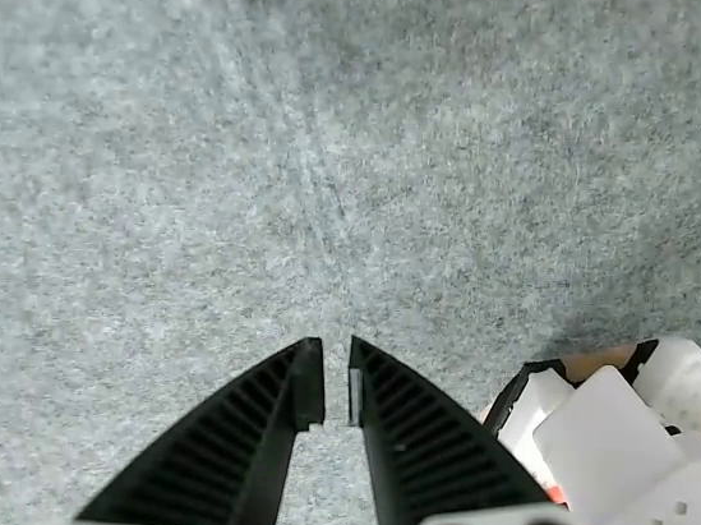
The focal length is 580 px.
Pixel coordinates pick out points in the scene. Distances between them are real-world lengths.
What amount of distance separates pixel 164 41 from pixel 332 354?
4.71 inches

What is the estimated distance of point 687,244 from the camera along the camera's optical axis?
0.700 feet

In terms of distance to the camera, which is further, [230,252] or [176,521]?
[230,252]

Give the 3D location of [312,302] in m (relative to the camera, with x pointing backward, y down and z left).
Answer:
(-0.204, 0.014, 0.013)

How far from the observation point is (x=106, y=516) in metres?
0.08

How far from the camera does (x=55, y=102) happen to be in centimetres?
16.1

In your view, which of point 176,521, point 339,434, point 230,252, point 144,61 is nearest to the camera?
point 176,521

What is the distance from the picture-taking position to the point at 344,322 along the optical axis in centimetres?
21.0

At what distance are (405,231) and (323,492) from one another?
132mm

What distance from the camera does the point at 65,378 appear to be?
0.21m

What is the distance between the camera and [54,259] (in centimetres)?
18.3

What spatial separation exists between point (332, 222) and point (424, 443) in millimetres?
105

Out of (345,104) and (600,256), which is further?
(600,256)

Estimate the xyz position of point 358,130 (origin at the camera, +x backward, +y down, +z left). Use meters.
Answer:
(-0.177, -0.040, -0.002)

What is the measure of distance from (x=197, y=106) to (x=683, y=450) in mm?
181

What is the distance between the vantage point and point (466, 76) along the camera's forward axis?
17.3cm

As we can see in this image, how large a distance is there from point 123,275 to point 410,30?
117mm

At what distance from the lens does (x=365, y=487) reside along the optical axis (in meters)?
0.26

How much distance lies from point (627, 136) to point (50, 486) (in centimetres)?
24.9

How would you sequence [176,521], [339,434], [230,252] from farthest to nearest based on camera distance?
[339,434] > [230,252] > [176,521]

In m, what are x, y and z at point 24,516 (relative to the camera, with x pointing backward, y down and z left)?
(-0.237, 0.104, 0.133)

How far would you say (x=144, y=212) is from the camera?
0.18 m

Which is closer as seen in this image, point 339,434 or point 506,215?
point 506,215
